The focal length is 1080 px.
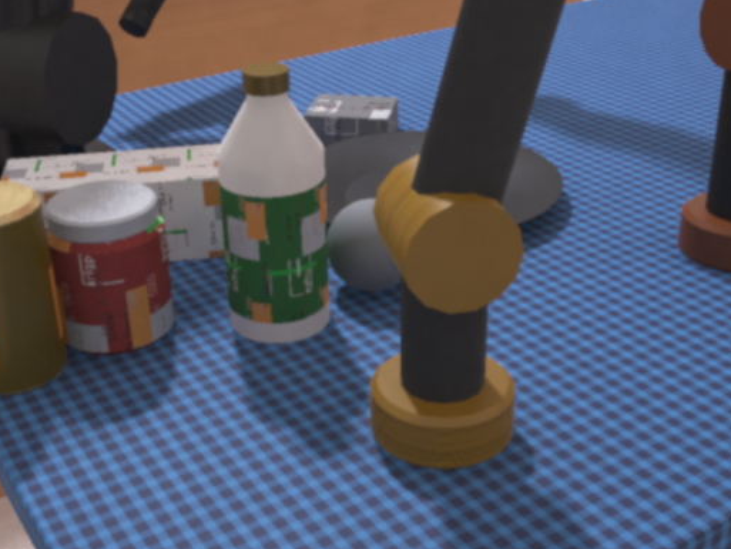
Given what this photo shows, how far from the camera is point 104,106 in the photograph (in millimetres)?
914

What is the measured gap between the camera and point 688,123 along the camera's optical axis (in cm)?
108.6

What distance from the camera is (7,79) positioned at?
838 mm

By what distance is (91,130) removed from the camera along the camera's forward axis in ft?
2.954

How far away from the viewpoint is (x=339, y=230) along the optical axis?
0.757 metres

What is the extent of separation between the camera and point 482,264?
0.551m

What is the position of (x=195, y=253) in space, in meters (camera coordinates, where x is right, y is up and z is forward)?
(-0.132, 0.017, 0.834)

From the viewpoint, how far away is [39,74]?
82.8cm

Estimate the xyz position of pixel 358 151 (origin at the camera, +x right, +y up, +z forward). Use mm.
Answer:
(-7, 113, 997)

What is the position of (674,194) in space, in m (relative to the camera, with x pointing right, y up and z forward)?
(0.264, 0.068, 0.932)

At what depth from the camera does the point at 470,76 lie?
0.521 m

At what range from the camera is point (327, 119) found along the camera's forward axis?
1.036 m

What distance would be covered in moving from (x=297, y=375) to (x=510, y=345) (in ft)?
0.472

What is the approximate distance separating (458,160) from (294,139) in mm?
167
